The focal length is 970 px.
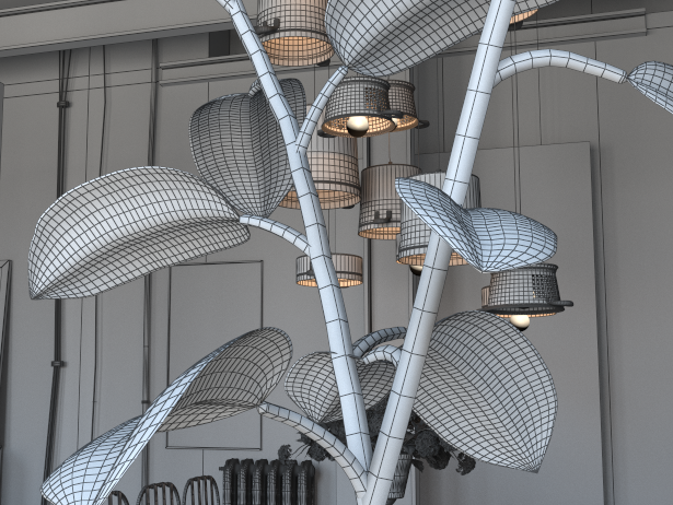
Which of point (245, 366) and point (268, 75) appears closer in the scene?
point (245, 366)

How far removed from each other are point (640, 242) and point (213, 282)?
287cm

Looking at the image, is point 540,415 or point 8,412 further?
point 8,412

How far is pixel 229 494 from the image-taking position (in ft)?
20.8

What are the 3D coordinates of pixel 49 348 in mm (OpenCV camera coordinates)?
(-2164, 722, 7166)

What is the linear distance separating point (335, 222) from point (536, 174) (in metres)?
1.34

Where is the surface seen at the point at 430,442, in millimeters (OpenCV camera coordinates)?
(365, 741, 3806)

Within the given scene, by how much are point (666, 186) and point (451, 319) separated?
621 cm

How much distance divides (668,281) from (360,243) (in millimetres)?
1940

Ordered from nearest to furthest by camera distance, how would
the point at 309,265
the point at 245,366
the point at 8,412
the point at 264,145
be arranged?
the point at 245,366 → the point at 264,145 → the point at 309,265 → the point at 8,412

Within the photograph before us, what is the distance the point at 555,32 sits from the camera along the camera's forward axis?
664 centimetres

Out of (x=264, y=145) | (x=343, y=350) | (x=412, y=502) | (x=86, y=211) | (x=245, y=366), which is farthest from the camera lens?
(x=412, y=502)

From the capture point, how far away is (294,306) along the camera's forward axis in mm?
6772

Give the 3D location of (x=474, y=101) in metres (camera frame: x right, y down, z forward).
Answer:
(0.05, -0.05, 0.36)

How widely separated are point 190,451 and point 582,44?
3.84 metres

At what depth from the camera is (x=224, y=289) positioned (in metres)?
6.91

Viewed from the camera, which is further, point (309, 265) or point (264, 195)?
point (309, 265)

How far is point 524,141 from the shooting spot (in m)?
6.59

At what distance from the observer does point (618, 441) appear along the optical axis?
20.2ft

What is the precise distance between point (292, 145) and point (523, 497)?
592cm

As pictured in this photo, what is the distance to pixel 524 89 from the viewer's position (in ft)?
21.8

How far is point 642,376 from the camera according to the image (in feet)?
20.3

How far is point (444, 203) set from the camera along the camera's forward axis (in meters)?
0.30
